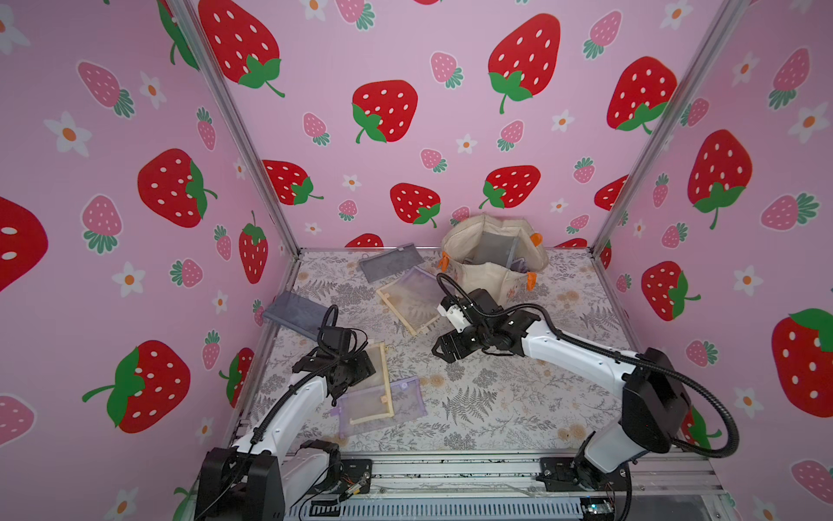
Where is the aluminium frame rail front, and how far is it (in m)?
(388, 468), 0.779 m
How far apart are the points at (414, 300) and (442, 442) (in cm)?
45.3
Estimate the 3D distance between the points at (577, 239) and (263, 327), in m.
1.20
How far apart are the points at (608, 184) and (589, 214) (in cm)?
12.9
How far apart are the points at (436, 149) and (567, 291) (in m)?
0.66
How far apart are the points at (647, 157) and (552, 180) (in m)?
0.27
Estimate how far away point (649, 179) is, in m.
0.99
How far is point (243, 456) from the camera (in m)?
0.43
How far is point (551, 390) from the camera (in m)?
0.89
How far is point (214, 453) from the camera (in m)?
0.42
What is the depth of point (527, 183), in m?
1.06
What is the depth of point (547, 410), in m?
0.86
